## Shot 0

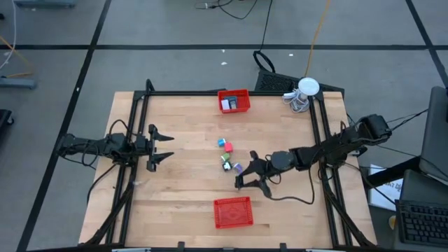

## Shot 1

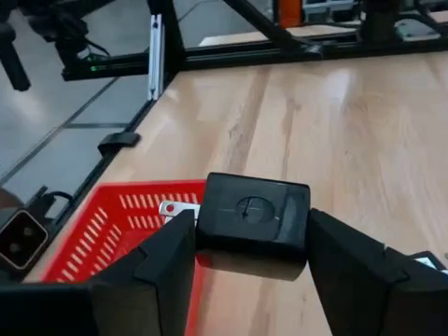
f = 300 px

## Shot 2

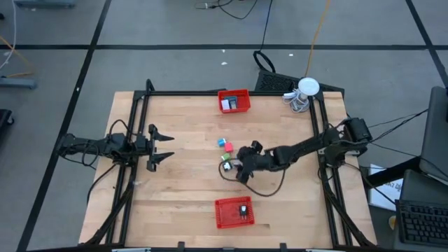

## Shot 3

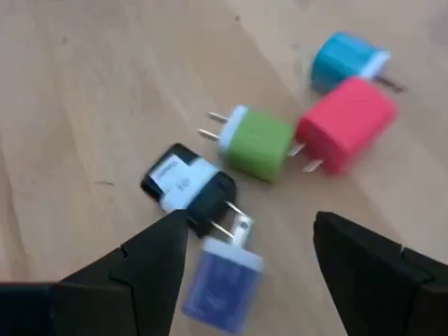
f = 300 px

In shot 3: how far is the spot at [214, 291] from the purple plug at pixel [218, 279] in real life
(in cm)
Best guess: 0.5 cm.
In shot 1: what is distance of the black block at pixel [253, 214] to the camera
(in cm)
It's about 10.3 cm away.
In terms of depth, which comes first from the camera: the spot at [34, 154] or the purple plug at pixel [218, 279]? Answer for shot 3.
The purple plug at pixel [218, 279] is the nearer one.
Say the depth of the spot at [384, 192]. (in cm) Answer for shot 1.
I'd say 27.6 cm.
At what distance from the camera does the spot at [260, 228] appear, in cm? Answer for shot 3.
I'd estimate 15.2 cm.
